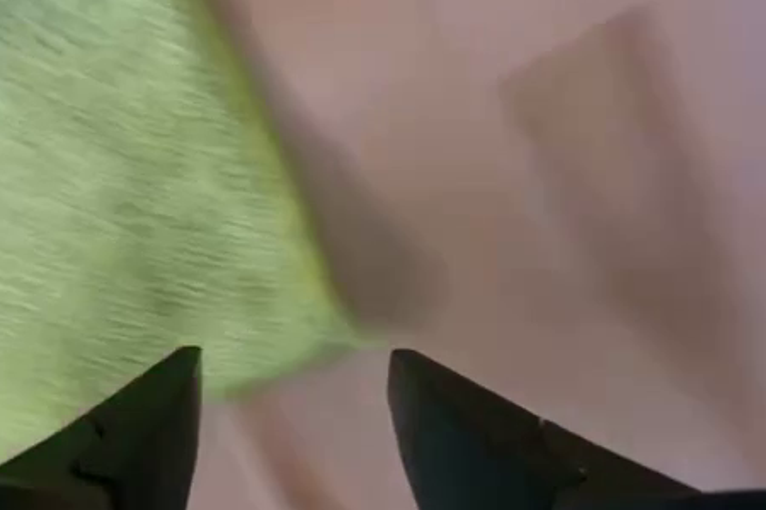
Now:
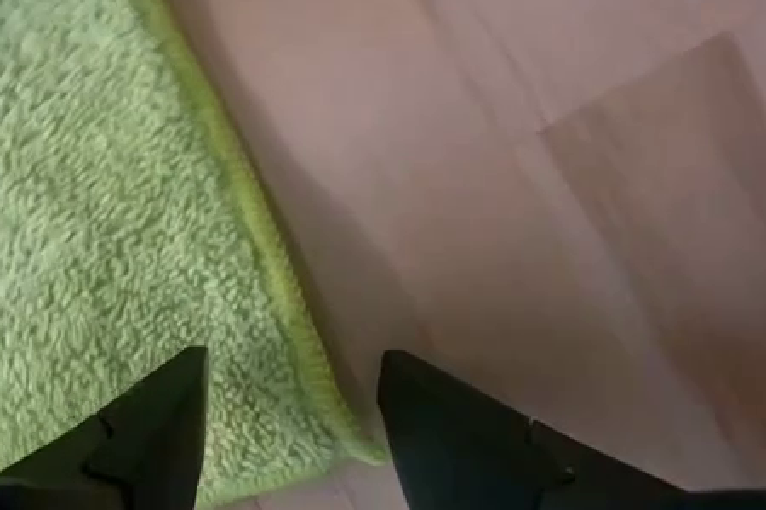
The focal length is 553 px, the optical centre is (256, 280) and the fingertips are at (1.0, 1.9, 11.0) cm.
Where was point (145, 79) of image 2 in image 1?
[177, 44]
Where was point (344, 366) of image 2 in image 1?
[336, 269]
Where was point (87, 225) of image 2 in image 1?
[120, 159]
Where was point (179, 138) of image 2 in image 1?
[205, 91]
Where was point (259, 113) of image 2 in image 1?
[269, 74]
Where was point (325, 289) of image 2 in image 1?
[321, 209]
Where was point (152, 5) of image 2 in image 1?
out of view
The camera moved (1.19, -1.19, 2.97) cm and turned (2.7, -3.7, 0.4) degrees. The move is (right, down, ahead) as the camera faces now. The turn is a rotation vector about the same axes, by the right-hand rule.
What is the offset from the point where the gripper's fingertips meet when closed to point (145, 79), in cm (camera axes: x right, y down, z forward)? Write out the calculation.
In image 1: (177, 44)
Lens distortion: small
Without the rotation = (177, 44) rotated by (-2.7, 3.7, -0.4) degrees = (213, 76)
Shift in x = 213 - 145 = 68 px
Pixels from centre = 213 - 256 = -43 px
Depth = (focal length * move right - pixels from centre * move ahead) / shift = (553 * 1.19 - (-43) * 2.97) / 68 = (658.07 - (-127.71)) / 68 = 785.78 / 68 = 11.6 cm
Right of the camera = (x - centre x) * depth / focal length = (145 - 256) * 11.6 / 553 = -2.3 cm
Down from the camera = (y - centre y) * depth / focal length = (79 - 280) * 11.6 / 553 = -4.2 cm
Offset = (right, down, depth) - fingertips = (-2.3, -4.2, 11.6) - (1.0, 1.9, 11.0) = (-3.3, -6.1, 0.6) cm
Between the fingers? no
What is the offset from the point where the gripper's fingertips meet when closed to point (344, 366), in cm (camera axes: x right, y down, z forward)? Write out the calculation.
In image 1: (336, 269)
Lens distortion: small
Without the rotation = (336, 269) rotated by (-2.7, 3.7, -0.4) degrees = (373, 294)
Shift in y = 294 - 366 = -72 px
Pixels from centre = 294 - 280 = 14 px
Depth = (focal length * move down - pixels from centre * move ahead) / shift = (553 * (-1.19) - 14 * 2.97) / (-72) = (-658.07 - 41.58) / (-72) = -699.65 / (-72) = 9.7 cm
Right of the camera = (x - centre x) * depth / focal length = (344 - 256) * 9.7 / 553 = 1.5 cm
Down from the camera = (y - centre y) * depth / focal length = (366 - 280) * 9.7 / 553 = 1.5 cm
Offset = (right, down, depth) - fingertips = (1.5, 1.5, 9.7) - (1.0, 1.9, 11.0) = (0.5, -0.4, -1.3) cm
Between the fingers? yes
